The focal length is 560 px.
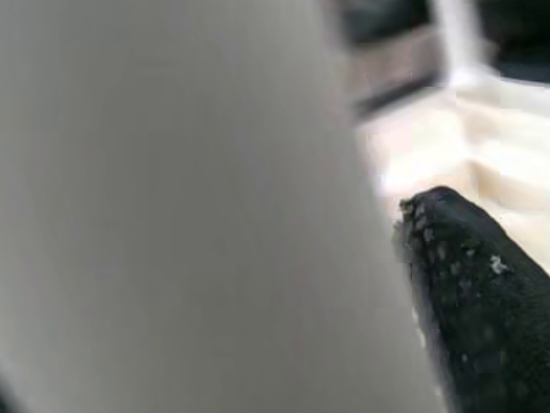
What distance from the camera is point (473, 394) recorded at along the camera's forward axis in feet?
0.233

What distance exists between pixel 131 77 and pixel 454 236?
0.168 feet

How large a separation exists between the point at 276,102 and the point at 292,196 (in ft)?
0.034

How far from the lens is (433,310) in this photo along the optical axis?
77 millimetres

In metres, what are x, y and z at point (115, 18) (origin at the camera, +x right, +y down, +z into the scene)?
(-0.016, -0.019, 0.054)

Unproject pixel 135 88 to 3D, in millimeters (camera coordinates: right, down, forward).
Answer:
(-14, -12, 55)

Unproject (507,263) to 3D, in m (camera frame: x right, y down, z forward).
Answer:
(0.030, 0.007, 0.076)

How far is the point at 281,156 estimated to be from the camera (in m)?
0.060

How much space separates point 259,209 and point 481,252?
3.4 cm

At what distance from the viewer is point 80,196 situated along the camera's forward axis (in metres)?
0.056

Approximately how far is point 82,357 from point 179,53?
0.114 feet

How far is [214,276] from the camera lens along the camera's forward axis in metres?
0.060

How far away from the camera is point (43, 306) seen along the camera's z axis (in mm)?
59

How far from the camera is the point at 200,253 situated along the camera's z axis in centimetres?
6.0

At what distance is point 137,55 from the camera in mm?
55

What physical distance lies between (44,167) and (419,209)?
62 mm

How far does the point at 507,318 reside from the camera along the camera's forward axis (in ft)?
0.225
